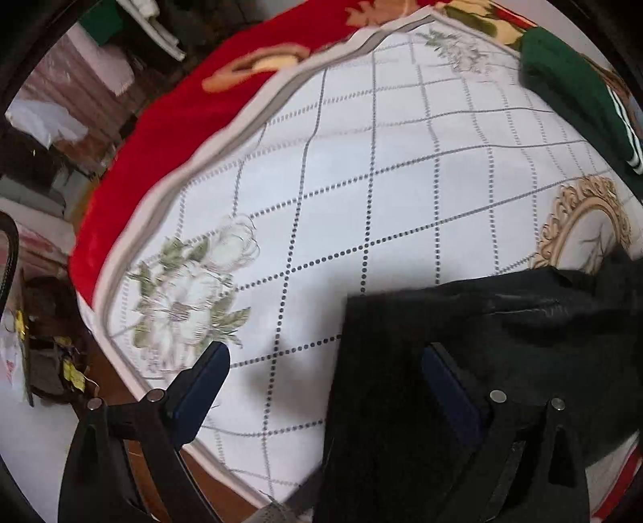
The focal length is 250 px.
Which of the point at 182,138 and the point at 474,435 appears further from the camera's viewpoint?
the point at 182,138

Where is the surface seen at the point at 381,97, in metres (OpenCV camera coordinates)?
(0.062, -0.186, 0.215)

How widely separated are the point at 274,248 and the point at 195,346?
0.103 m

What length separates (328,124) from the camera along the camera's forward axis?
210mm

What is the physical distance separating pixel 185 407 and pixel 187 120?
31.8cm

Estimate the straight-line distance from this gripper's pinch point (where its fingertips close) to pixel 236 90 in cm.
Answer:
30.4

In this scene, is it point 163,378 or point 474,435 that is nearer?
point 474,435

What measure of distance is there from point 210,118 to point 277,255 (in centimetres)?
20.0

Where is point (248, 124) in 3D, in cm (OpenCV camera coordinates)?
(-7.9, -15.2, 21.8)

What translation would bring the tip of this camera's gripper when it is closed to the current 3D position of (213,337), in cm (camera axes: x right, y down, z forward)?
(-8.7, 1.8, 4.6)

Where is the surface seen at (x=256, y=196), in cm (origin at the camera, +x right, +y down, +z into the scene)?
(-5.7, -6.2, 19.6)

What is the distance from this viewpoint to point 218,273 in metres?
0.183

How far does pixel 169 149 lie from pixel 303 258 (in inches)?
8.58

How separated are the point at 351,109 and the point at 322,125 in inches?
1.49

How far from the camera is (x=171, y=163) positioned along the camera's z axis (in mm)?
218

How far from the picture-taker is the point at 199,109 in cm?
23.8

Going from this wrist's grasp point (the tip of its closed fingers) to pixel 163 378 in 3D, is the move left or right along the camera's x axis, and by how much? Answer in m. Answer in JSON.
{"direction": "left", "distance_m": 0.147}

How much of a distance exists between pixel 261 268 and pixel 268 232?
0.095 feet

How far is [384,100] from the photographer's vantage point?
214 mm

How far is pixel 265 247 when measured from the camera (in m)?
0.186

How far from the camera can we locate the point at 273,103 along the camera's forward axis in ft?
0.735

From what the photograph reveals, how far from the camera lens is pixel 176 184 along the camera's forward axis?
209 millimetres

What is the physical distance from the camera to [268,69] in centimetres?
24.6

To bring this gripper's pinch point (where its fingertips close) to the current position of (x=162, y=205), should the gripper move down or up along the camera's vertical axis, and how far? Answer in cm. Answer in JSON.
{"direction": "up", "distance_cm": 10.1}
